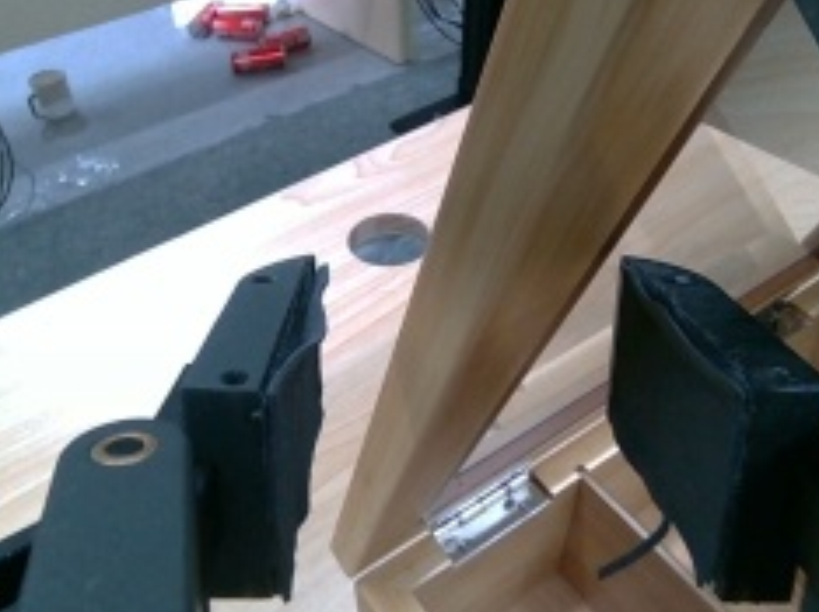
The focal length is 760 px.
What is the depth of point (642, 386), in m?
0.09
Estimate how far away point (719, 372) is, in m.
0.08
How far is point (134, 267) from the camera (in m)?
0.44
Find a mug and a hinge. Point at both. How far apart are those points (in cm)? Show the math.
Mug: pixel (50, 103), depth ≈ 185.8 cm
Hinge: pixel (491, 512), depth ≈ 23.7 cm
Difference in the image plane ≈ 102.2 cm
Depth difference = 185.8 - 23.7 = 162.1 cm
Total distance = √(difference in the image plane² + depth difference²) = √(102.2² + 162.1²) = 191.6 cm
